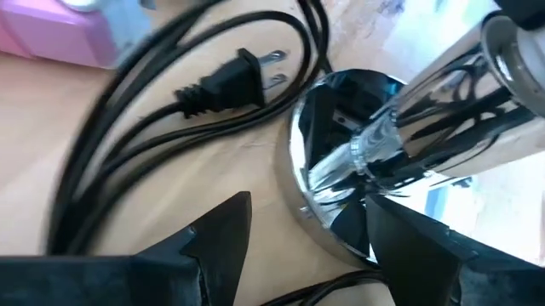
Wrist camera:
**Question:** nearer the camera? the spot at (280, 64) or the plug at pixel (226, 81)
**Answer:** The closer one is the plug at pixel (226, 81).

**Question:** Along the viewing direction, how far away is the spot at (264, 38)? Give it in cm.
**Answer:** It's 16.0 cm away.

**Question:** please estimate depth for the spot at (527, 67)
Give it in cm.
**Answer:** Maybe 6.7 cm.

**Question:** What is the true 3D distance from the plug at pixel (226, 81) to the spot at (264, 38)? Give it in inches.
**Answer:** Around 2.1 in.

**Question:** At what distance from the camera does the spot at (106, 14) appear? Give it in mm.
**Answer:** About 105 mm from the camera.

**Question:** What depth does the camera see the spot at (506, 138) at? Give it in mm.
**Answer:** Close to 77 mm.

